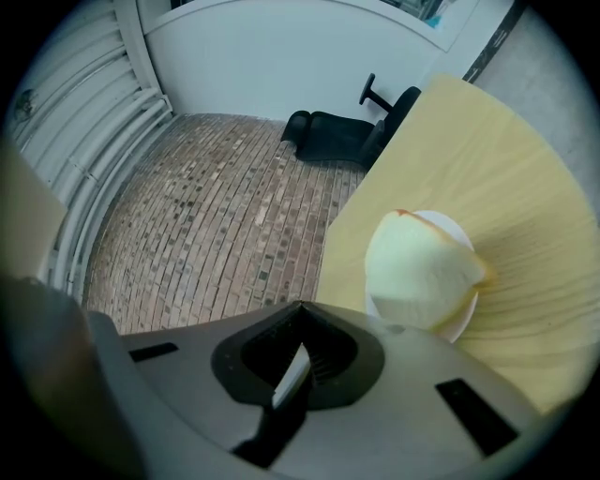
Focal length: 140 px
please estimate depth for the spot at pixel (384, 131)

0.470m

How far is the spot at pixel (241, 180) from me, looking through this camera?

0.867m

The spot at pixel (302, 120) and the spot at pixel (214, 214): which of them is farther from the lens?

The spot at pixel (302, 120)

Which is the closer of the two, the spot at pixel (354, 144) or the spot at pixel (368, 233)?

The spot at pixel (368, 233)

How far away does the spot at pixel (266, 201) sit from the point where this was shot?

0.842m

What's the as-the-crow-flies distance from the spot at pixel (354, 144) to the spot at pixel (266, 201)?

0.720m

